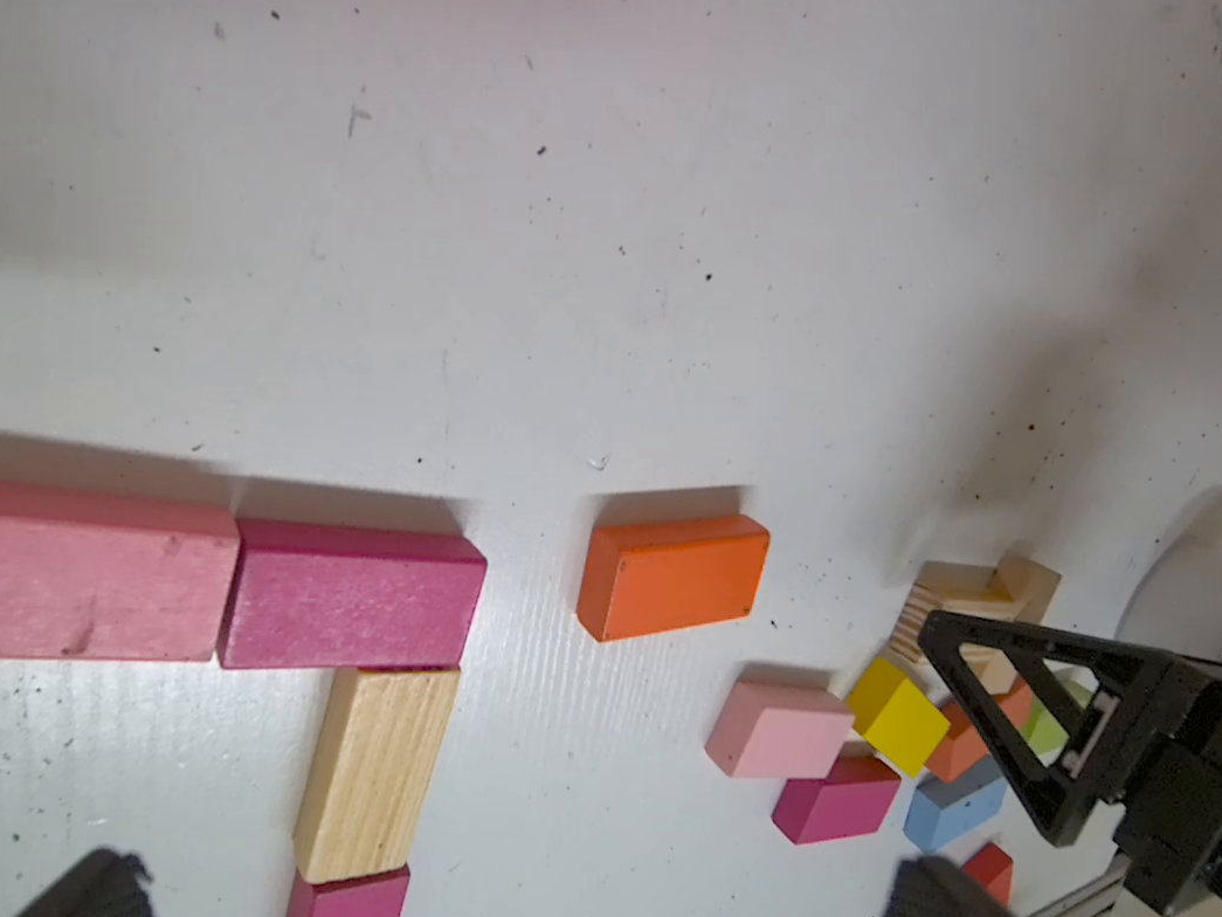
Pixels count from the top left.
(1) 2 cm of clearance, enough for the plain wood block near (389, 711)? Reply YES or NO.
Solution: NO.
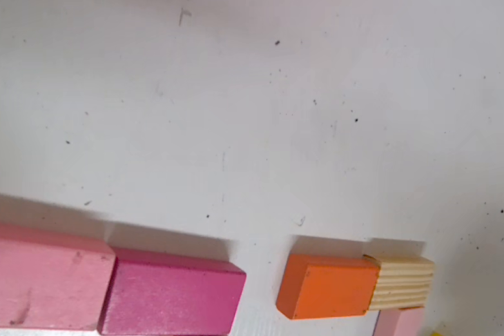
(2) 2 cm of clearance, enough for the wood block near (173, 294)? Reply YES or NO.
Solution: NO.
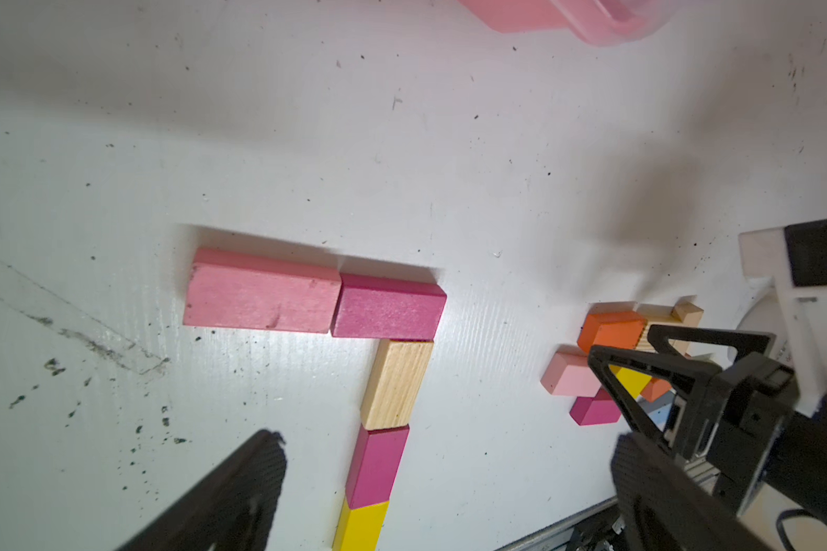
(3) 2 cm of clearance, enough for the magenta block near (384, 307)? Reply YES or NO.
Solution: NO.
